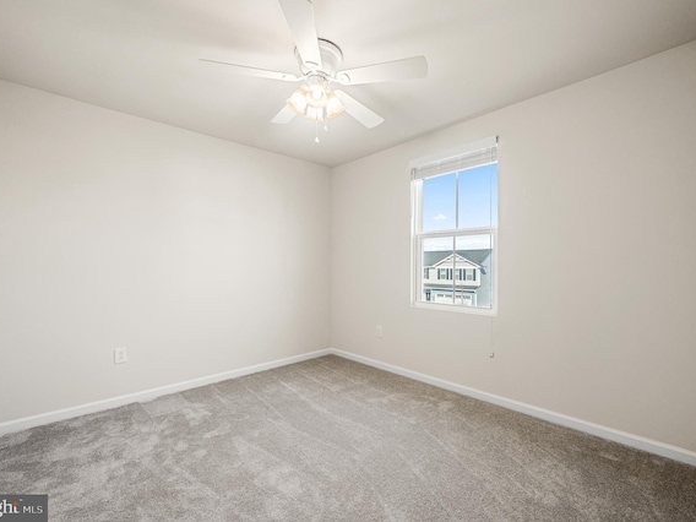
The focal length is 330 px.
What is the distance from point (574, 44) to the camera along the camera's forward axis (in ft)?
6.27

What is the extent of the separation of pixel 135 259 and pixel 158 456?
1.63 metres

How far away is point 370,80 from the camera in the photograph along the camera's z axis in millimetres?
1864

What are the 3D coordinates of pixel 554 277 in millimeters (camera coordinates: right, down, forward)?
(1521, 121, 2426)

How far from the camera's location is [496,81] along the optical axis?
7.58 ft

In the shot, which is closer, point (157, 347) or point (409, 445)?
point (409, 445)

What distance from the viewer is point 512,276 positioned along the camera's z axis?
8.74 feet

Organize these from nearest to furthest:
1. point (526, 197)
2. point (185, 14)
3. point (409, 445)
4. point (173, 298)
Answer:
point (185, 14)
point (409, 445)
point (526, 197)
point (173, 298)

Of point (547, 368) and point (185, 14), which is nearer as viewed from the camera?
point (185, 14)

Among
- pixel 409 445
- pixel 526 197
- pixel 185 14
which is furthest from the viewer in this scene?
pixel 526 197

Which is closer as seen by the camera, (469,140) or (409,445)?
(409,445)

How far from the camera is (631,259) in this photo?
2.08 metres

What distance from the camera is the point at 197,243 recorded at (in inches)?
129

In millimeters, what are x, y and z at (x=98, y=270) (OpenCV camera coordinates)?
(-1999, 74, 2737)

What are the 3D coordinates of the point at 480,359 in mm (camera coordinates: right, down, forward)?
(1147, 848, 2851)

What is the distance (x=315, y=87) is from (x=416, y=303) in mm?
2273

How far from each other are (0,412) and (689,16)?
4774 mm

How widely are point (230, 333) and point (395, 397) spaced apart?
5.82ft

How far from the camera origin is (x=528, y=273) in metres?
2.57

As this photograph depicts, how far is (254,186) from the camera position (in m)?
3.68

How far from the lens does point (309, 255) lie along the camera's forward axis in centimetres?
418

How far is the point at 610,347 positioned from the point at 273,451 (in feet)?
7.46

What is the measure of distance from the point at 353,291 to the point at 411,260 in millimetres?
928
